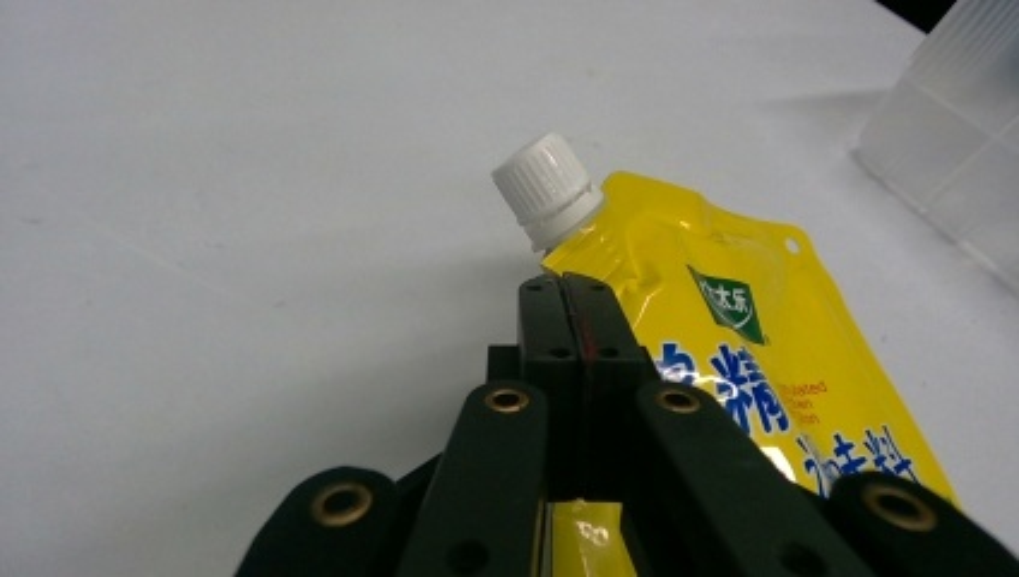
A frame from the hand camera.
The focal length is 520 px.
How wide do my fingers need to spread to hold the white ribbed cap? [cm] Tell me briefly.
In reality, the white ribbed cap is 1.8 cm wide.

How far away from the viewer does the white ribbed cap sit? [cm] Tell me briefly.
The distance from the camera to the white ribbed cap is 10.8 cm.

